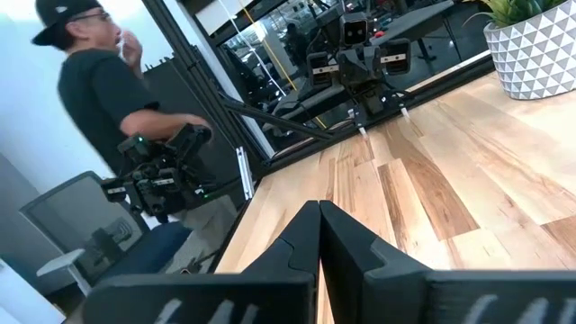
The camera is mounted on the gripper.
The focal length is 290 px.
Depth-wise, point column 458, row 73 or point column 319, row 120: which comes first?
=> point column 458, row 73
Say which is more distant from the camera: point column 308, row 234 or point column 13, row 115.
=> point column 13, row 115
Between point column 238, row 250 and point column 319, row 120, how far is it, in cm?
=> 63.5
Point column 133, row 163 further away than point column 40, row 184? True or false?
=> false
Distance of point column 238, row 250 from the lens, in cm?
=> 52.6
